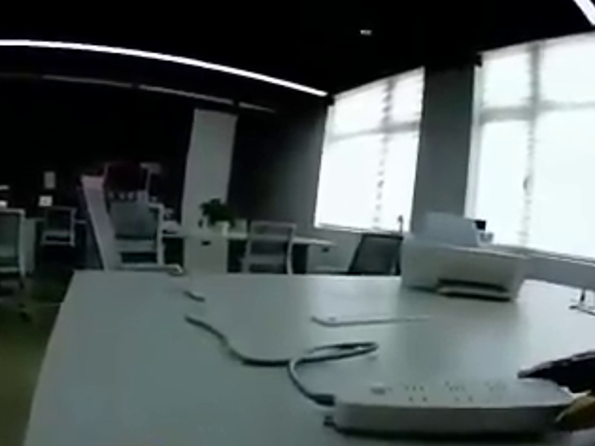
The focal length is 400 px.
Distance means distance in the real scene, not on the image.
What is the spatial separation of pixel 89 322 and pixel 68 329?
53mm

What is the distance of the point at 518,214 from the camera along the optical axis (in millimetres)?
2749

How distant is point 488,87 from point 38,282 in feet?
17.015

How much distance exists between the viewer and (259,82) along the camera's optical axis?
5.369 meters

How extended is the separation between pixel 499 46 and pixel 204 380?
3531mm

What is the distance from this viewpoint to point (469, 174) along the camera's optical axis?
3.167 m

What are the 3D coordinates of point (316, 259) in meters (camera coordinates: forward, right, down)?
(3.880, 0.185, 0.360)

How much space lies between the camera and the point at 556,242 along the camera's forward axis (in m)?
2.445

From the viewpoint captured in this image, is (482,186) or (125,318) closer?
(125,318)

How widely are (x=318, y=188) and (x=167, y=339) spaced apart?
15.757 ft

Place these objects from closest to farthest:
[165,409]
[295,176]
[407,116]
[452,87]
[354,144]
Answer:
[165,409], [452,87], [407,116], [354,144], [295,176]

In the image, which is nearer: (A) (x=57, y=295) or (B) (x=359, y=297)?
(B) (x=359, y=297)

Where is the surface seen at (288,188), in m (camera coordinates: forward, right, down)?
(5.889, -0.144, -0.519)

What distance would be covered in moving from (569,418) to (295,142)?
5754 millimetres

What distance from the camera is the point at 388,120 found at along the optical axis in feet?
13.857

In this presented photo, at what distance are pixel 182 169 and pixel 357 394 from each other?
6.089 m

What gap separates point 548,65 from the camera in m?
2.549

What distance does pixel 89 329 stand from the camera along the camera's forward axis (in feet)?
1.678

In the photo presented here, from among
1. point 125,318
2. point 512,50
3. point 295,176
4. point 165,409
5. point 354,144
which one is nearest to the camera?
point 165,409

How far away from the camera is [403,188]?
3949 mm

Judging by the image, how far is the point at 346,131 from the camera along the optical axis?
15.926 ft

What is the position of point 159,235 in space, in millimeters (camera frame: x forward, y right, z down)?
(3083, -1119, 75)

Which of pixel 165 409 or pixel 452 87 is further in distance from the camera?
pixel 452 87
